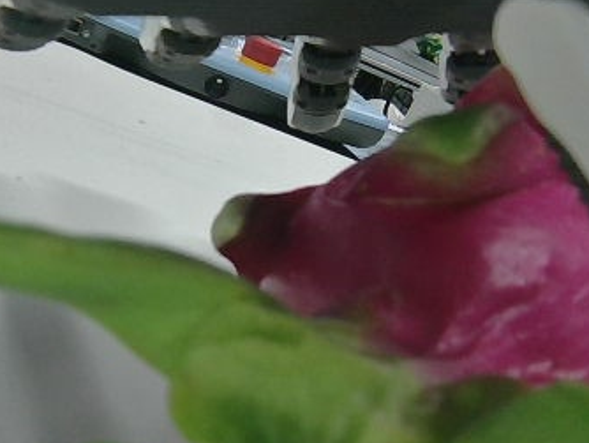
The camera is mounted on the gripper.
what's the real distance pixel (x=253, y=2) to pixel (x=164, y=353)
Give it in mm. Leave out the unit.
50
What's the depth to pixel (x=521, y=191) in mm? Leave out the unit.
142
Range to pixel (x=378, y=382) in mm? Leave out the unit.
110
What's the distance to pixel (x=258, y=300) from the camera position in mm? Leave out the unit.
117
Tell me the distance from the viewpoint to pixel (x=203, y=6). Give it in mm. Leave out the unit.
99
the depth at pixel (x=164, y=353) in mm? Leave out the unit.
115
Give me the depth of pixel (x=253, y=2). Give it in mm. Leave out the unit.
99
